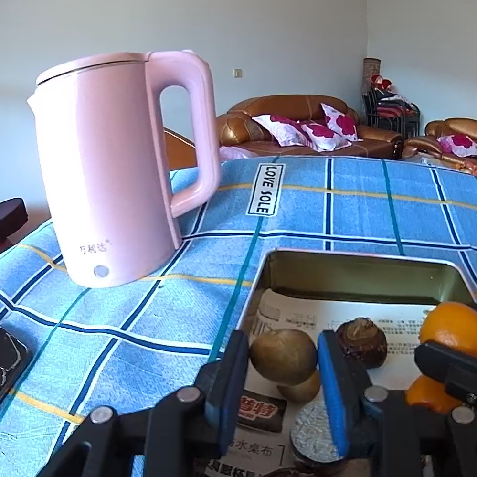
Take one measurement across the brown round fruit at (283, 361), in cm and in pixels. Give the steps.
True size ≈ 2.3 cm
Edge pixels: (283, 329), (283, 385)
Size in pixels = 385 - 329 = 56 px
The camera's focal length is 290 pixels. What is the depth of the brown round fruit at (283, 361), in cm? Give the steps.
Depth = focal length · true size / size in pixels = 290 · 2.3 / 56 = 11.9 cm
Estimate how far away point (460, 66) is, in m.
2.707
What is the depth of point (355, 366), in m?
0.092
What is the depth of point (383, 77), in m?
3.513
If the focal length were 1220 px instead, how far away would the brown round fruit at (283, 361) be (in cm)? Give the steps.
Depth = focal length · true size / size in pixels = 1220 · 2.3 / 56 = 50.1 cm
